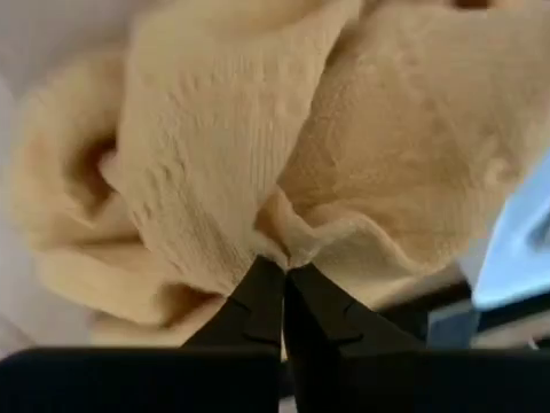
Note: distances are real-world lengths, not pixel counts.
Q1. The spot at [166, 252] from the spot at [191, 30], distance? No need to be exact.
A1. approx. 7 centimetres

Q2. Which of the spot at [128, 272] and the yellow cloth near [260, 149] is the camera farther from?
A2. the spot at [128, 272]

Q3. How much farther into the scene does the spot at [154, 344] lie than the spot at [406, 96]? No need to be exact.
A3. approx. 9 centimetres

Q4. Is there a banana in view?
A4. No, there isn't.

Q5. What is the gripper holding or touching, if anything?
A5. A yellowish cloth

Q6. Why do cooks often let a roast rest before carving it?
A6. Resting helps the meat keep more of its juices when it is cut.

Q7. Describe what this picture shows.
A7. A dark gripper is at a crumpled, textured yellowish cloth, with a light blue object at the right edge and a blurry pale surface behind.

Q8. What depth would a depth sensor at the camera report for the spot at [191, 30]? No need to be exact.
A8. approx. 12 centimetres

